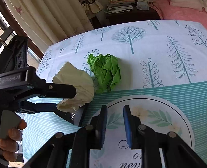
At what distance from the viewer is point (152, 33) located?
0.228 metres

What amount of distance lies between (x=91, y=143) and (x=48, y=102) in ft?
0.728

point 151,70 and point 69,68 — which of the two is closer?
point 69,68

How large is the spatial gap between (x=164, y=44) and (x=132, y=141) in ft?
0.763

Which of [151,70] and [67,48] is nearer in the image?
[151,70]

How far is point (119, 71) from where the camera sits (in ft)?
0.626

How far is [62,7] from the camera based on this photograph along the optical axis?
16.88 inches

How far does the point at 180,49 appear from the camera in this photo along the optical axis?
0.177 metres

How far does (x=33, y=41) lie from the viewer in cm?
43.1

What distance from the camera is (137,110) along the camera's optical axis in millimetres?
159

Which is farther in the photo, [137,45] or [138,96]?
[137,45]

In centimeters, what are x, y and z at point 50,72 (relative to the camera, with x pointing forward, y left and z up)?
(29.5, 17.6, 3.5)

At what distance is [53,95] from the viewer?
0.395 feet

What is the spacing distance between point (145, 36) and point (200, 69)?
0.540 ft

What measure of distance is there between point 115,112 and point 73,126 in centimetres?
9.1

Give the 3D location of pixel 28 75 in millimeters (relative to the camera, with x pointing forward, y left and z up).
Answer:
(89, 83, 9)

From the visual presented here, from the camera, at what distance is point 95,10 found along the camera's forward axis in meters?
0.666
